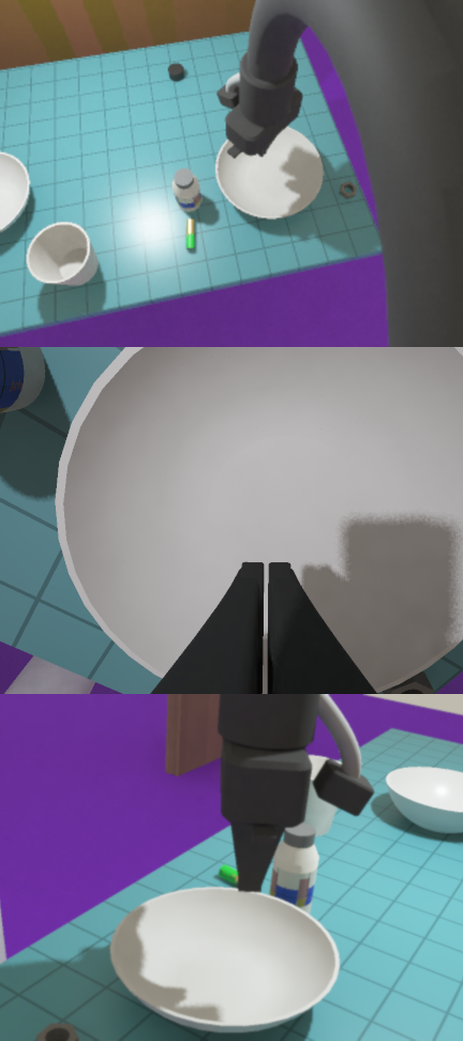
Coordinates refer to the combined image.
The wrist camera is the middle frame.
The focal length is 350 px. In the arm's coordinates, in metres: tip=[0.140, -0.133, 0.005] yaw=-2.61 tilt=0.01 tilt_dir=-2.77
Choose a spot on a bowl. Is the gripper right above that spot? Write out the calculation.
Bowl: pixel (297, 481)
Where the gripper would land: (264, 485)
Gap right in the image ≈ 0.015 m
Gap up in the image ≈ 0.002 m
Image right, in the arm's axes = (cos(yaw), sin(yaw)) = (cos(-2.61), sin(-2.61)) = (-0.862, -0.507)
Image up, in the arm's axes = (-sin(yaw), cos(yaw)) = (0.507, -0.862)
Move = gap right × image right + gap up × image up = 0.015 × (-0.862, -0.507) + 0.002 × (0.507, -0.862) = (-0.012, -0.009) m
Target = tip + move = (0.140, -0.133) + (-0.012, -0.009) = (0.128, -0.142) m
Length of the move = √((-0.012)² + (-0.009)²) = 0.015 m
Lined up (within 0.02 m)? 0.015 < 0.02, so yes
